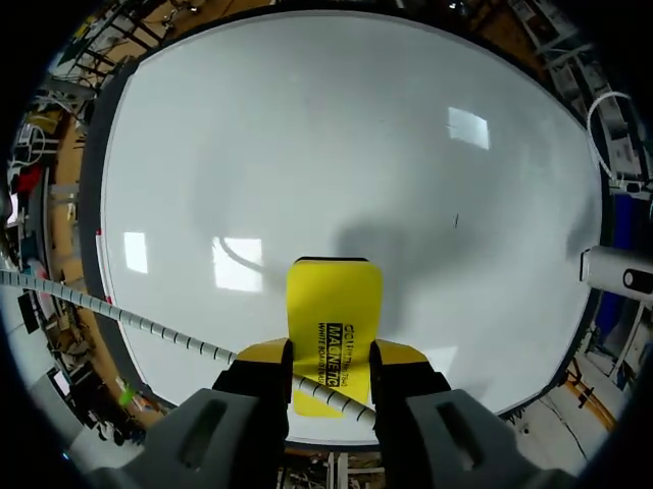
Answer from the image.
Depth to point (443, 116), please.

15.2 cm

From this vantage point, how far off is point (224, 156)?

16.4 cm

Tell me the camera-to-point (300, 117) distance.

15.7 cm

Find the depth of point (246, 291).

18.5 cm

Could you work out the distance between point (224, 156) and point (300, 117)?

7.5 cm

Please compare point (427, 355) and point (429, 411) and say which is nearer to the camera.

point (429, 411)

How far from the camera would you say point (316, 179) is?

16.7 cm

